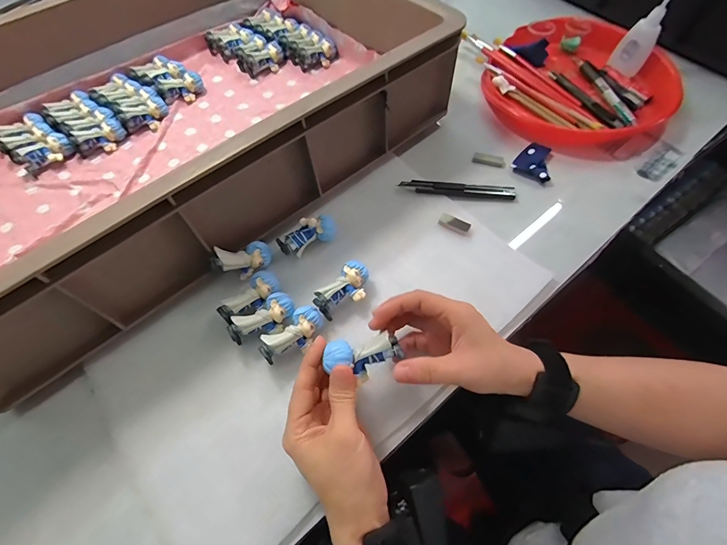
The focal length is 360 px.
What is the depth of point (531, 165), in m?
0.446
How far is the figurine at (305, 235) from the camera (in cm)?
38.2
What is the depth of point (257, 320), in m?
0.326
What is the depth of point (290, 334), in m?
0.319
